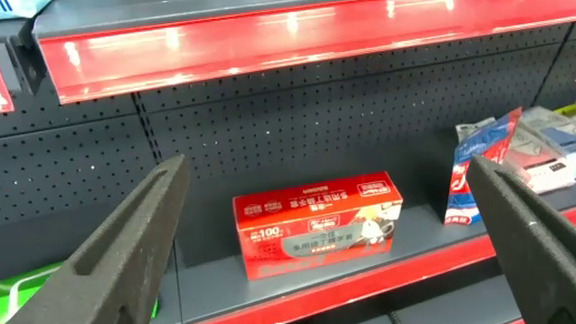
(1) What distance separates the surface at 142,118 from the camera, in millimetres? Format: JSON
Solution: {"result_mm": 653}
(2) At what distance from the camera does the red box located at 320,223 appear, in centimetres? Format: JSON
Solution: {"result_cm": 51.0}
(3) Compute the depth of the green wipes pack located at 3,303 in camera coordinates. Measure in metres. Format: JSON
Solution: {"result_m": 0.509}
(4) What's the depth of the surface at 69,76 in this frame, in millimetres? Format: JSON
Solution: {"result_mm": 247}
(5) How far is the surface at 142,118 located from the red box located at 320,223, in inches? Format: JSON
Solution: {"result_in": 14.5}
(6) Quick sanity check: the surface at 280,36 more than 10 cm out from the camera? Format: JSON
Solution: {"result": true}
